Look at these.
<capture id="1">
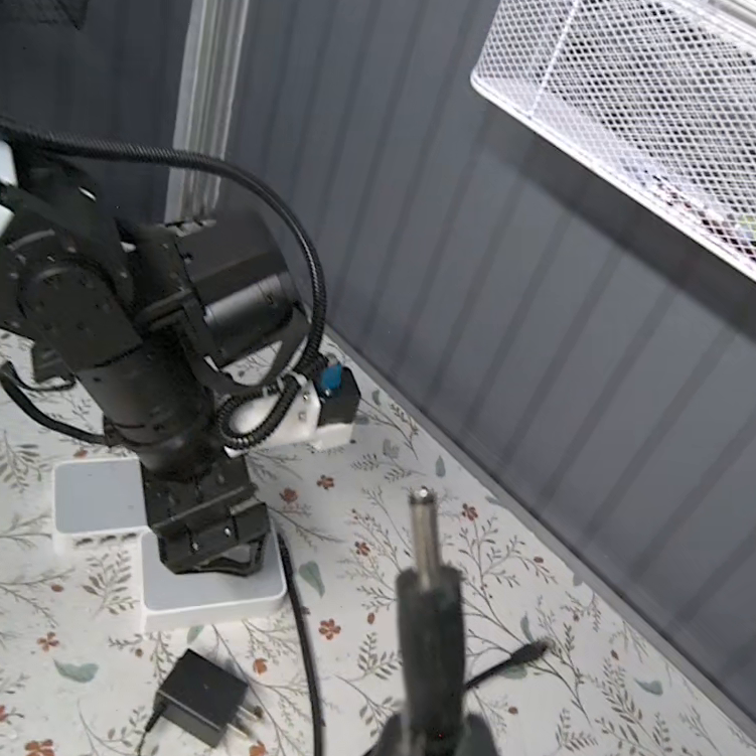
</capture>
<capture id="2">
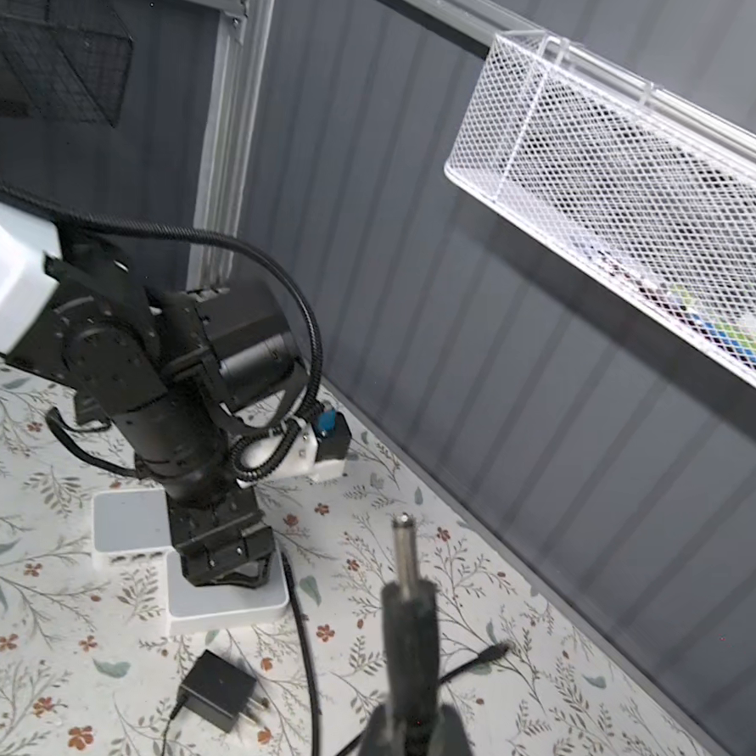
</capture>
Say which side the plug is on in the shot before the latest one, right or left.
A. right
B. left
B.
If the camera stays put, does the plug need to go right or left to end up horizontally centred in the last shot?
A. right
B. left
A.
